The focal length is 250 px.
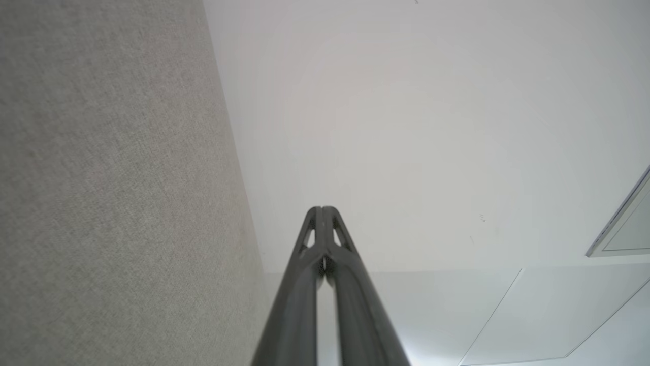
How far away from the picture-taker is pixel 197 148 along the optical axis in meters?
0.281

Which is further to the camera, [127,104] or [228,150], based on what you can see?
[228,150]

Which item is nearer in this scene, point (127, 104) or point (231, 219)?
point (127, 104)

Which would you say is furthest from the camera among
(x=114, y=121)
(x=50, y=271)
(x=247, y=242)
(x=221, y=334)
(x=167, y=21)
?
(x=247, y=242)

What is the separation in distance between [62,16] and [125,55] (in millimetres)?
47

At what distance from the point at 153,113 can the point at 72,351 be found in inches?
6.85

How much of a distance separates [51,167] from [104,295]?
0.089 m

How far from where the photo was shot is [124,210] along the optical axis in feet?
0.584

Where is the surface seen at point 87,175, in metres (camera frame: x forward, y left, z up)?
(0.151, 0.147, -0.001)

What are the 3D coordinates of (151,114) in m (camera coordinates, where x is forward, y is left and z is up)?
(0.208, 0.145, 0.049)

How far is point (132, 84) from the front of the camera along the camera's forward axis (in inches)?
7.45

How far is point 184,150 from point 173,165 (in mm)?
23

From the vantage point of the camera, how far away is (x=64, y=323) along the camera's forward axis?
13.5cm

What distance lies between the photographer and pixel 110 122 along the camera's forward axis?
0.168 metres

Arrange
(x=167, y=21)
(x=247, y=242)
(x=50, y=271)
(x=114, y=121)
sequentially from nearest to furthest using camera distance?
(x=50, y=271) → (x=114, y=121) → (x=167, y=21) → (x=247, y=242)

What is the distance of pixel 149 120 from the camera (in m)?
0.205

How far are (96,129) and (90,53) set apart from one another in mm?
49

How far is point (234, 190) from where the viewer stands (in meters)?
0.388

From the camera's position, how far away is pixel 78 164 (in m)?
0.146

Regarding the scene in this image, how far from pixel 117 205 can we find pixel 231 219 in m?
0.202

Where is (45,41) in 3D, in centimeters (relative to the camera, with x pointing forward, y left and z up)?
(12.7, 15.1, 7.2)

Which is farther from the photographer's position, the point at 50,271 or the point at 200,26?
the point at 200,26

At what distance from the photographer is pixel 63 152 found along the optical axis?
0.138 metres
